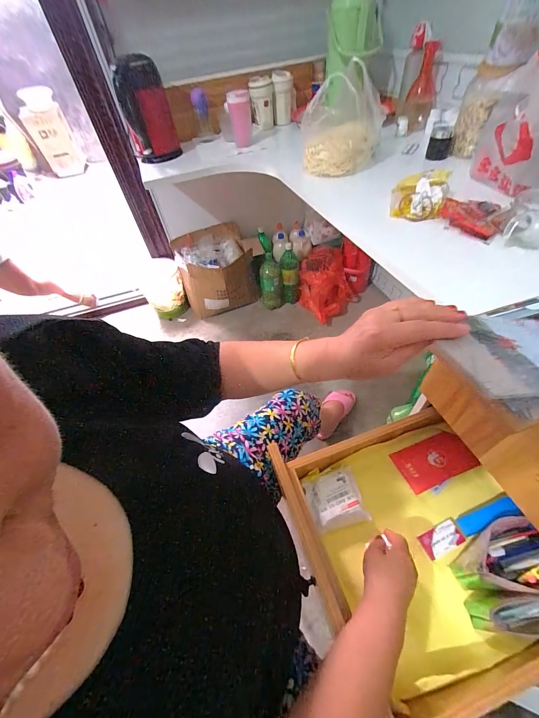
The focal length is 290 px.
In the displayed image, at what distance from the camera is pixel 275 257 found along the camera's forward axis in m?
1.461

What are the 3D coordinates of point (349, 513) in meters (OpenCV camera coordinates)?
(0.142, 0.275, 0.512)

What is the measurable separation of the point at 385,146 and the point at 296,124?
35.4cm

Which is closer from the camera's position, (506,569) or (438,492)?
(506,569)

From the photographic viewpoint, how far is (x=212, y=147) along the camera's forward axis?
1028 millimetres

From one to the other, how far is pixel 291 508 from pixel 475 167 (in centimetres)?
92.9

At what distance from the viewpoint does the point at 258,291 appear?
5.006 feet

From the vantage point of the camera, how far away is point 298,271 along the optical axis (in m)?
1.416

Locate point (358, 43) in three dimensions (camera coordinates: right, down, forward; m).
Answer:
(0.305, -1.091, 0.990)

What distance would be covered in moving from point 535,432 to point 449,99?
103.9 centimetres

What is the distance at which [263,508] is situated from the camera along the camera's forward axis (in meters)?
0.511

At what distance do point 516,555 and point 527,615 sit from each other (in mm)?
74

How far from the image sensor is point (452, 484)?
21.92 inches

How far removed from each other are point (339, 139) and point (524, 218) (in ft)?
1.664

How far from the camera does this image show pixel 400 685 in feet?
1.281

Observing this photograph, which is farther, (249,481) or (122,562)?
(249,481)

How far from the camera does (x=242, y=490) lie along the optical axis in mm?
513

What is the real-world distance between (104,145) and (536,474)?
1.744 m

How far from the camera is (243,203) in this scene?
4.506 feet

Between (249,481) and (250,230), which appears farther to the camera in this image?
(250,230)

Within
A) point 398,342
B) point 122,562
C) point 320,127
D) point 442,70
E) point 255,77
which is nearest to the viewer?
point 122,562

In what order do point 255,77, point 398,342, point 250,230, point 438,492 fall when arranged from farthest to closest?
point 250,230, point 255,77, point 438,492, point 398,342

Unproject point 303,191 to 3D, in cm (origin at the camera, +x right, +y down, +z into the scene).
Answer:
(10.5, -52.1, 89.0)
